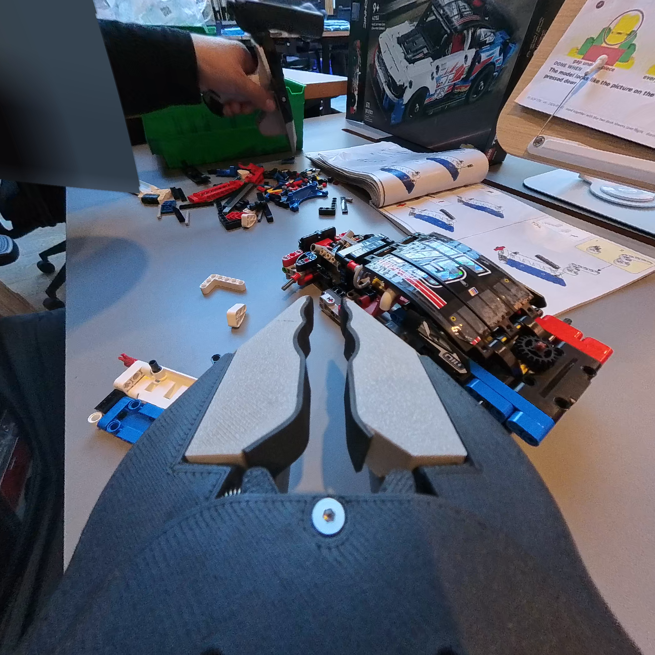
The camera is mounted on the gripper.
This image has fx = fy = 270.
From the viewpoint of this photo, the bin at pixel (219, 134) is 500 mm away.
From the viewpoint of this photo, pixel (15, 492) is 228 mm away.
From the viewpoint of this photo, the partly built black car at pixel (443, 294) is 166 mm away.
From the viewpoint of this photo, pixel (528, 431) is 130 mm away.
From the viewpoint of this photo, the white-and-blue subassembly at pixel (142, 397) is 187 mm away.
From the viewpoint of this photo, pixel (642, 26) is 290 mm away.
